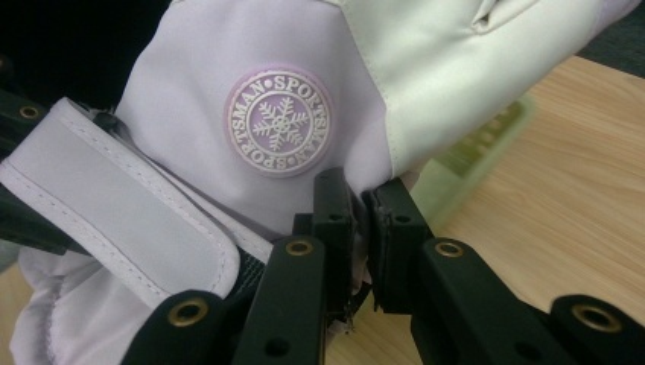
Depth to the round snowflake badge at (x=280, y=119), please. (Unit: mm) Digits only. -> 92
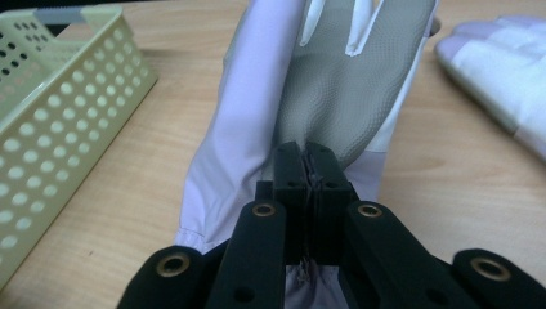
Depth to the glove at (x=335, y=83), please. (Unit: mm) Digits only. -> 123
